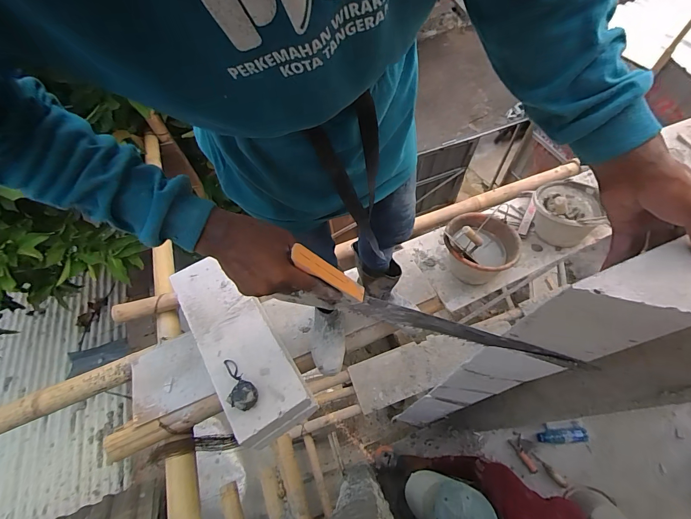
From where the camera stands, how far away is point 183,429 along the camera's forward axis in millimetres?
1007

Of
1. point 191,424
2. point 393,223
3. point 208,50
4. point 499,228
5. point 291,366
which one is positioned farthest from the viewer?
point 499,228

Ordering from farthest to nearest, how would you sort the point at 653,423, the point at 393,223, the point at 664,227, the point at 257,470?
the point at 257,470
the point at 653,423
the point at 393,223
the point at 664,227

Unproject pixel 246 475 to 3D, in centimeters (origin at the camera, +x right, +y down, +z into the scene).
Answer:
(-61.7, 134.8, 214.2)

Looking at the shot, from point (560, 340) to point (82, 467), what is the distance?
2.83 meters

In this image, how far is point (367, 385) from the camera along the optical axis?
266.1 cm

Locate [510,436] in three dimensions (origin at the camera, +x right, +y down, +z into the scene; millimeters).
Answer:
(763, 819, 1586)

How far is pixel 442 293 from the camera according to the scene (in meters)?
1.20

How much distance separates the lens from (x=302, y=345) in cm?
109.3

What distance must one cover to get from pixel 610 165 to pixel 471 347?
104.03 inches

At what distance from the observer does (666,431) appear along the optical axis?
5.153 ft

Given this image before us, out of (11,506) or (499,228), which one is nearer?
(499,228)

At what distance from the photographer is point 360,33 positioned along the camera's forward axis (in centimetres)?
26.2

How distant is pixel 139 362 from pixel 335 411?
74.65 inches

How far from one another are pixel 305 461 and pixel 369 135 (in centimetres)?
267.0

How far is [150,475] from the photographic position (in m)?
1.92

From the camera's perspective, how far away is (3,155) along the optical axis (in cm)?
26.9

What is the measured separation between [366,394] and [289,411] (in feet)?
6.15

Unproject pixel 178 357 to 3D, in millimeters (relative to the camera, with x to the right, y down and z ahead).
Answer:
(-516, 302, 1061)

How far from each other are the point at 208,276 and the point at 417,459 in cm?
113.1

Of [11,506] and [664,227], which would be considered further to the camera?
[11,506]

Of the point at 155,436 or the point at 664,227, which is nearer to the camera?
the point at 664,227

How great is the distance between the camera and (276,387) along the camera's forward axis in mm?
880
